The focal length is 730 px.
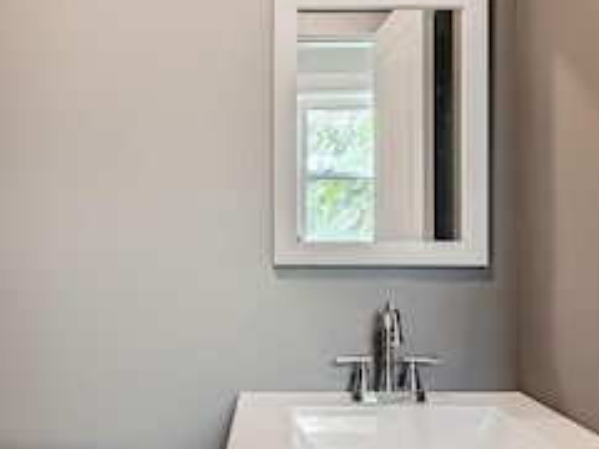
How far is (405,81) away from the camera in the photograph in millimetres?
1707

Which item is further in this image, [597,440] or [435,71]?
[435,71]

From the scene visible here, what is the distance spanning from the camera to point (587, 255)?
1.38 metres

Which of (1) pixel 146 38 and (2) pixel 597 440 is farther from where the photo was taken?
(1) pixel 146 38

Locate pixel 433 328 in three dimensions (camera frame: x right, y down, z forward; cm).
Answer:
(31, 24, 171)

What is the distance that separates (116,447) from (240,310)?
0.43 meters

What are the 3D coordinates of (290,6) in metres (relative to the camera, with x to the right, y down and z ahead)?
(-0.02, -0.50, 1.69)

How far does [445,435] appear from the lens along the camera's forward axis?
62.4 inches

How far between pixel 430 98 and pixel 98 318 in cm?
92

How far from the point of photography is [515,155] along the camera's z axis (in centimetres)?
172

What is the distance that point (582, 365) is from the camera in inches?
55.4

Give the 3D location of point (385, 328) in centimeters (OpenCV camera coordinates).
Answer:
(19, 24, 167)

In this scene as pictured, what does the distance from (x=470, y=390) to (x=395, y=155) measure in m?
0.58

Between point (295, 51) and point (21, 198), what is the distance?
72 cm

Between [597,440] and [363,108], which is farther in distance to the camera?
[363,108]

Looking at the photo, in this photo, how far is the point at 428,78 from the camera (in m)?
1.71

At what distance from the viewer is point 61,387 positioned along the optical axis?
65.2 inches

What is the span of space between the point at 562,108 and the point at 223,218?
76 centimetres

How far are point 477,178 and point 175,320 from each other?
772mm

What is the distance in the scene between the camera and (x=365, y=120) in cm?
170

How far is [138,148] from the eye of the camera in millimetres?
1682
